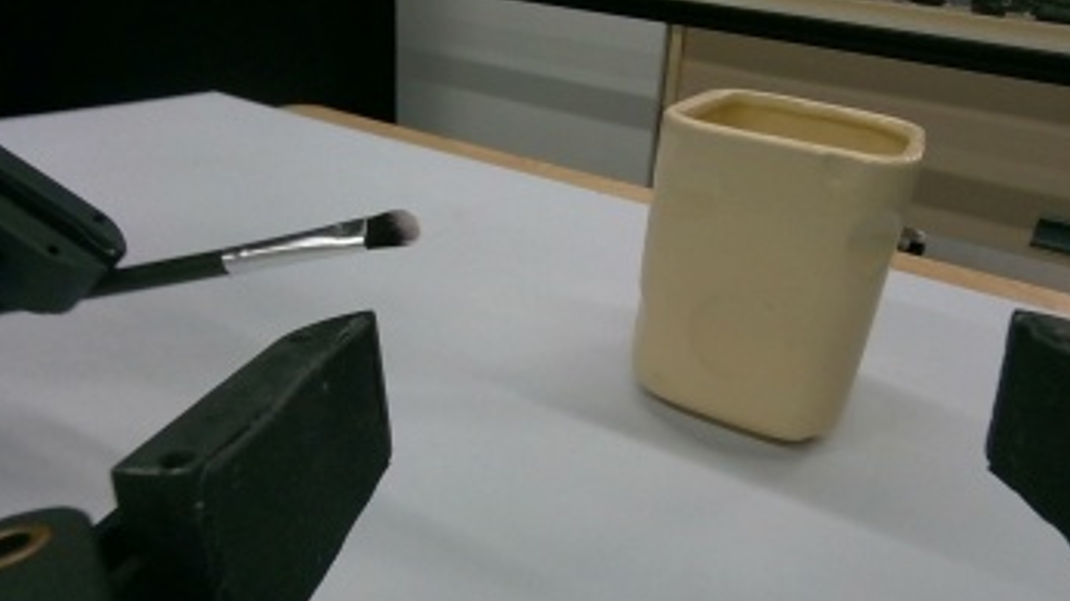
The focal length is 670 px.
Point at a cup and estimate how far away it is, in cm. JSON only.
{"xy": [784, 171], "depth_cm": 19.8}
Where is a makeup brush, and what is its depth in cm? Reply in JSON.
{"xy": [390, 229], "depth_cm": 17.9}
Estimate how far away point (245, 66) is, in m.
1.458
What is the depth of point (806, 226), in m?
0.201
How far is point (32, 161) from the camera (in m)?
0.416
